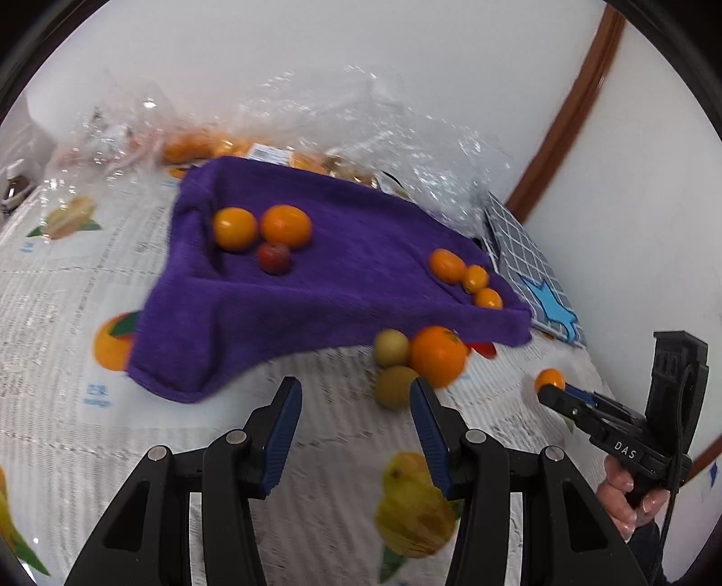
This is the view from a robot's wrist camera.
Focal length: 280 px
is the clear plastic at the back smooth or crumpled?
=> crumpled up
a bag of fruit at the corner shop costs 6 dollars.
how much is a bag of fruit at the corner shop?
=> 6 dollars
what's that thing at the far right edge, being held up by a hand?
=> it's a black handheld gripper with "das" written on it.
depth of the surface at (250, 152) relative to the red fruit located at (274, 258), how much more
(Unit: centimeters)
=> Approx. 12 centimetres
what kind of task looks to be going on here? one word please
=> sorting
